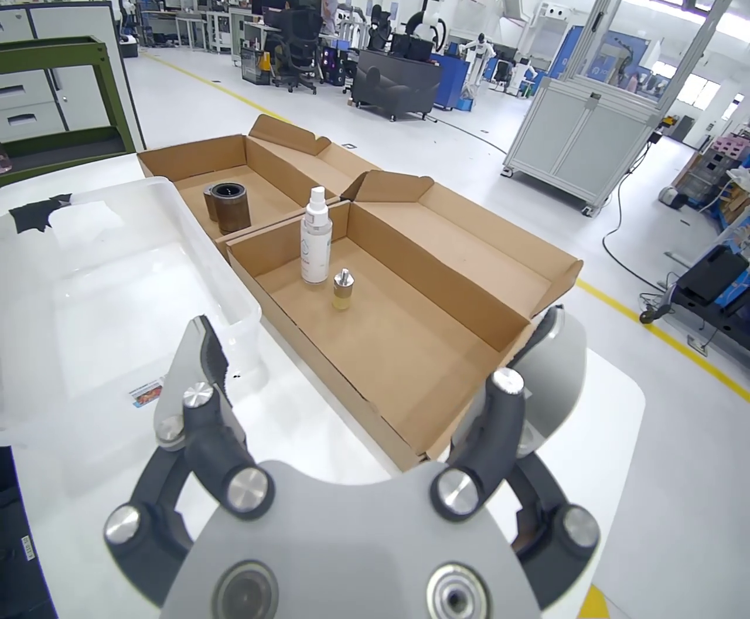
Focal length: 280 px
**Question:** I need the width of the white spray bottle. Measure in centimetres. Answer in JSON.
**Answer:** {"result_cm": 3.8}

**Question:** Please estimate how far the white spray bottle at (314, 240) lies from the small metal fitting at (343, 289). Measure in centimetres. Answer in JSON.
**Answer:** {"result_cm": 7.1}

